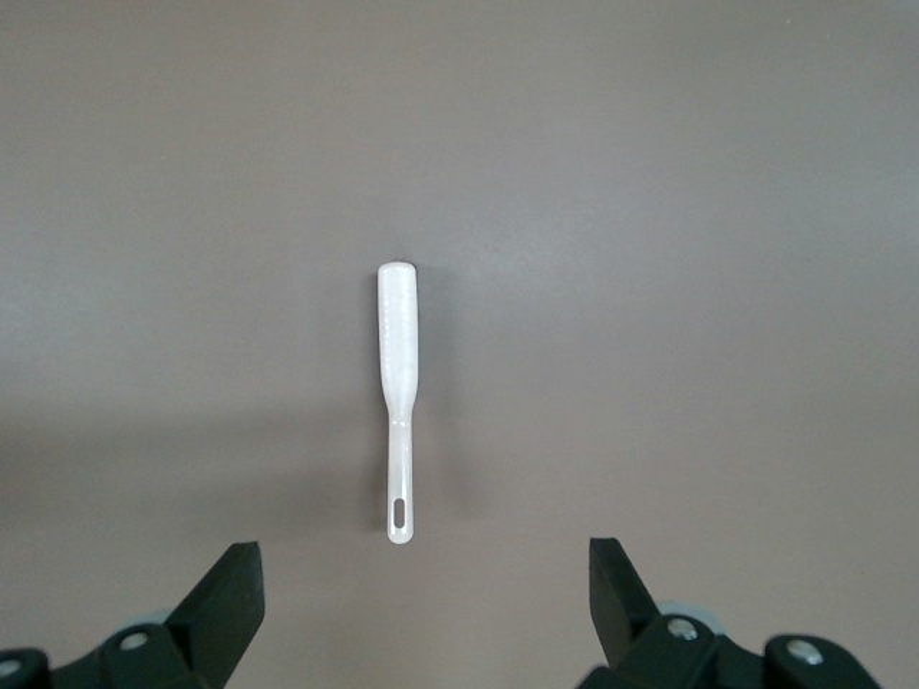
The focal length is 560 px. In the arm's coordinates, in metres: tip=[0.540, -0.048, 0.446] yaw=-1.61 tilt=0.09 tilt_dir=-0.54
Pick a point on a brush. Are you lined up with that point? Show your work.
Brush: at (398, 376)
Spot straight below the gripper: (432, 385)
Error right in the image ≈ -0.034 m
Error up in the image ≈ 0.015 m
Image right, in the arm's axes = (cos(yaw), sin(yaw)) = (cos(-1.61), sin(-1.61)) = (-0.039, -0.999)
Image up, in the arm's axes = (-sin(yaw), cos(yaw)) = (0.999, -0.039)
Move = error right × image right + error up × image up = -0.034 × (-0.039, -0.999) + 0.015 × (0.999, -0.039) = (0.016, 0.033) m
New position = tip + move = (0.540, -0.048) + (0.016, 0.033) = (0.556, -0.015) m
Distance to move = √(0.016² + 0.033²) = 0.037 m
Lined up (within 0.02 m)? 0.037 ≥ 0.02, so no
